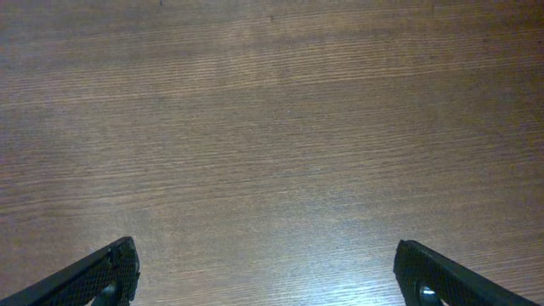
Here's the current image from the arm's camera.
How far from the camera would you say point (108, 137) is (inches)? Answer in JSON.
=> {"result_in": 10.2}
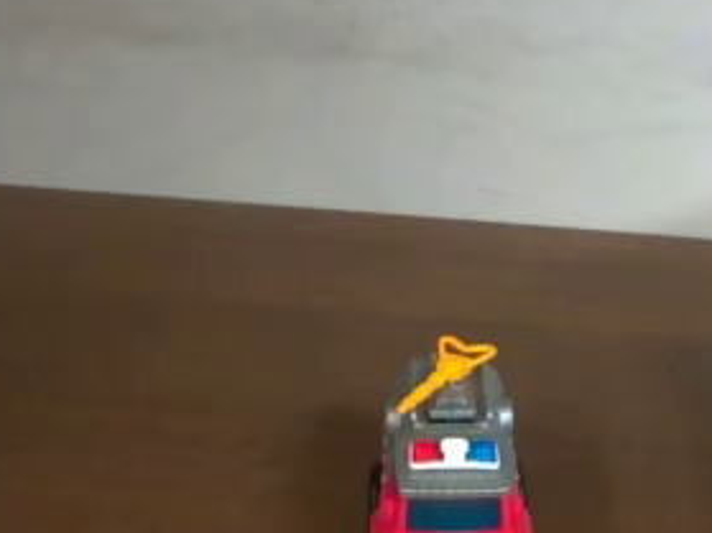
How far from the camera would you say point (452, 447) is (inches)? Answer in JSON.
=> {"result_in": 10.6}
